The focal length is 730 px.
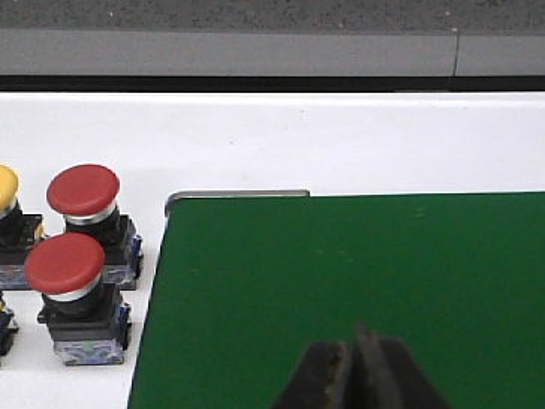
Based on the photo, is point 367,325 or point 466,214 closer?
point 367,325

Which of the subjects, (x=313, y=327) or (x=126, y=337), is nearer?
(x=313, y=327)

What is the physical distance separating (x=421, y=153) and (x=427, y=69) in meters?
0.083

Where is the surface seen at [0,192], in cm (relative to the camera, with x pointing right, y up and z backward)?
(-14.5, 0.6, -41.6)

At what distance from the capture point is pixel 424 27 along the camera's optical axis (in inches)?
21.08

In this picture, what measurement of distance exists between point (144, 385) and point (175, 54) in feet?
1.045

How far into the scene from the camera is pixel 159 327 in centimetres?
35.1

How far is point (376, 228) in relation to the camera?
385mm

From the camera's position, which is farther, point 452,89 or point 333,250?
point 452,89

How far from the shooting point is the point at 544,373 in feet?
1.031

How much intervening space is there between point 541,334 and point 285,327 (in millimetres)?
119

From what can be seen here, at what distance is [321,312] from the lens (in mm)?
350

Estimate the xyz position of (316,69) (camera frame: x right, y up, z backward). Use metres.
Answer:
(0.035, 0.106, -0.578)

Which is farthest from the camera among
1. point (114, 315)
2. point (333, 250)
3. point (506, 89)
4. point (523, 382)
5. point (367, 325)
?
point (506, 89)

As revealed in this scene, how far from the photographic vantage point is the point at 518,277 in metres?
0.353

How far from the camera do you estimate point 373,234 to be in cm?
38.2

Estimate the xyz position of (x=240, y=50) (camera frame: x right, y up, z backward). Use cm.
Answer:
(-2.4, 11.8, -57.0)

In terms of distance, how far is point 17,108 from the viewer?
59.3 cm

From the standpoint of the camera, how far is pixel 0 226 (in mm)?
425

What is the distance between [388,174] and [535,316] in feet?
0.637

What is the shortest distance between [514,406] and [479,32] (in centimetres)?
31.8

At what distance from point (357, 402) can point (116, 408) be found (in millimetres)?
312

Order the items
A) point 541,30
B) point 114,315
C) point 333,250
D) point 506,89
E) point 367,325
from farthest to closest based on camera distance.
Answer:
point 506,89 → point 541,30 → point 114,315 → point 333,250 → point 367,325
